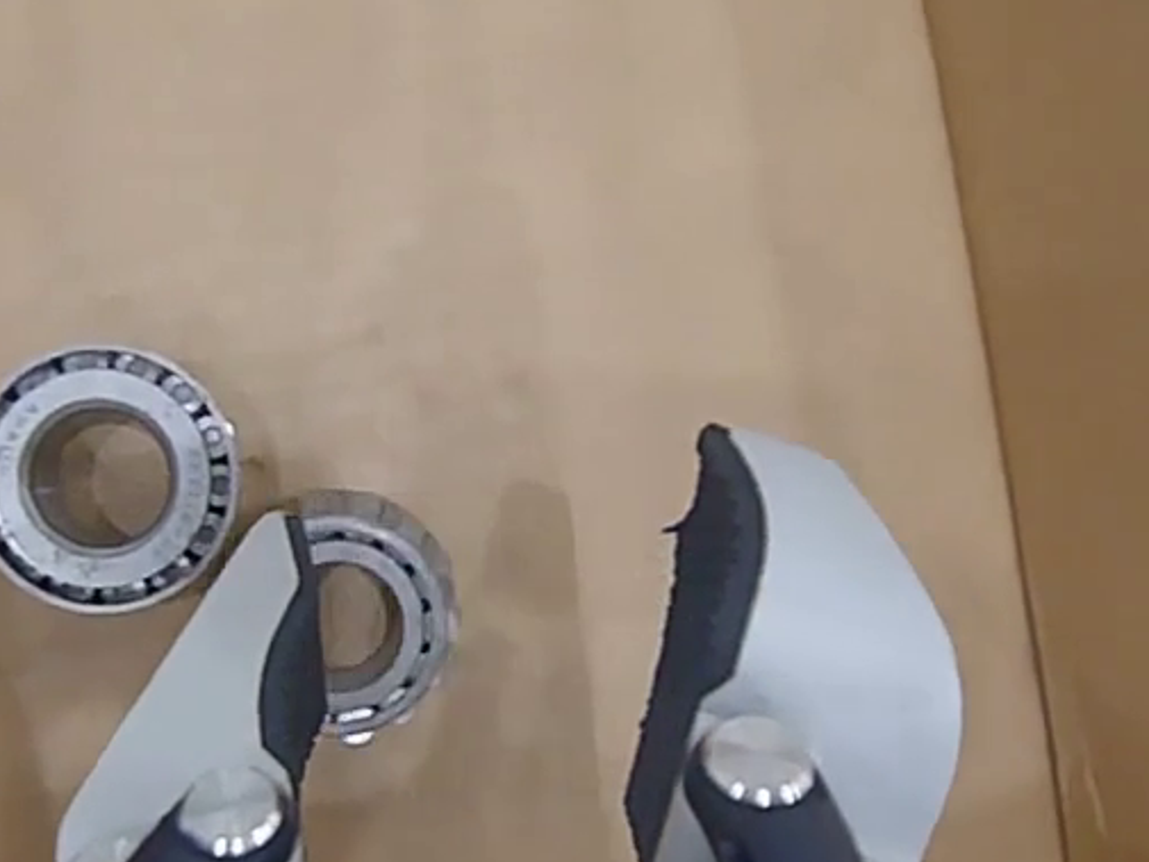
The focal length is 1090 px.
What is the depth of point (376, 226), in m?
0.166
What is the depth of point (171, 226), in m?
0.163
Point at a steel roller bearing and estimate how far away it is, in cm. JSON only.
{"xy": [89, 431], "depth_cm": 16.1}
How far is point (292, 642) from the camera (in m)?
0.110
